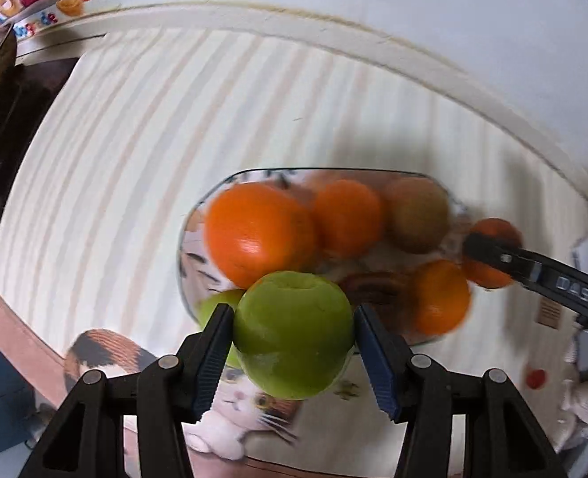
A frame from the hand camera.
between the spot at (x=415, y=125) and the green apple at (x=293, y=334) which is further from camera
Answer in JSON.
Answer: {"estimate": "spot at (x=415, y=125)"}
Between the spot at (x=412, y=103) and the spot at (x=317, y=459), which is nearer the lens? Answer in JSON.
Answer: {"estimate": "spot at (x=317, y=459)"}
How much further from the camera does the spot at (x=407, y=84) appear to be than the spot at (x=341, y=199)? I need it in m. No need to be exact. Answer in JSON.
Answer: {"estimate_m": 0.09}
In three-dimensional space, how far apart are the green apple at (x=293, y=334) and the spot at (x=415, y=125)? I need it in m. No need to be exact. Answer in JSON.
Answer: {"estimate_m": 0.28}
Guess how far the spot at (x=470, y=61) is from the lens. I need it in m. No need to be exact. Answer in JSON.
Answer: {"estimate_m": 0.23}
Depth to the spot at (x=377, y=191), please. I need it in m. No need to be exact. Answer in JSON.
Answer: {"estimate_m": 0.22}
